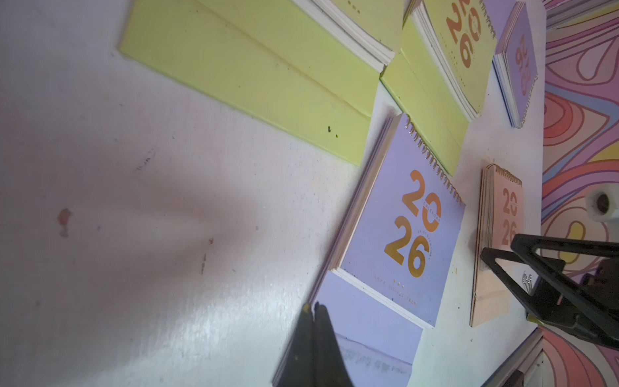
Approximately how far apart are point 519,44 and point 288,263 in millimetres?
515

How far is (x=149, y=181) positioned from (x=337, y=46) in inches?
5.63

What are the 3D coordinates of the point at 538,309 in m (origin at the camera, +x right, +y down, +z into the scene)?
(0.260, 0.123, 0.251)

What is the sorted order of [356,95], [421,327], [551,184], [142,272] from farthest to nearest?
[551,184] → [421,327] → [356,95] → [142,272]

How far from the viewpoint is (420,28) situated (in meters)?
0.217

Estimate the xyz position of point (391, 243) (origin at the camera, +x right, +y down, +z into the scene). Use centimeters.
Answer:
(6.9, 3.9, 18.5)

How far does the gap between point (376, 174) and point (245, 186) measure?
0.328ft

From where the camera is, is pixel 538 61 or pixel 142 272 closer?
pixel 142 272

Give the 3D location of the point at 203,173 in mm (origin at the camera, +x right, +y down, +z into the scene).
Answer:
(-55, -10, 115)

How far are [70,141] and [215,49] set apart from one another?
73 millimetres

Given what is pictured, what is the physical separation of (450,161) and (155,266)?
29.2cm

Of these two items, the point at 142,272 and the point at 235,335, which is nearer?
the point at 142,272

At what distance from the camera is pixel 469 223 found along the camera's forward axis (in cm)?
30.2

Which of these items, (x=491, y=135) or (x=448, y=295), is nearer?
(x=448, y=295)

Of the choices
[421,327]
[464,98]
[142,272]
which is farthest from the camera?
[464,98]

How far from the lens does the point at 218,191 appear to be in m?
0.119

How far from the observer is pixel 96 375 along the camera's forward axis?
0.094 meters

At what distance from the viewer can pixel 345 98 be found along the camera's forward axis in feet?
0.534

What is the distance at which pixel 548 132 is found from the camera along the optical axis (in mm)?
558

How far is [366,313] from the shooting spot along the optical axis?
0.180 metres

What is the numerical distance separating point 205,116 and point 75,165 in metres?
0.054

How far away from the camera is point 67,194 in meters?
0.087

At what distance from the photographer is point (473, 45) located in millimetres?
271
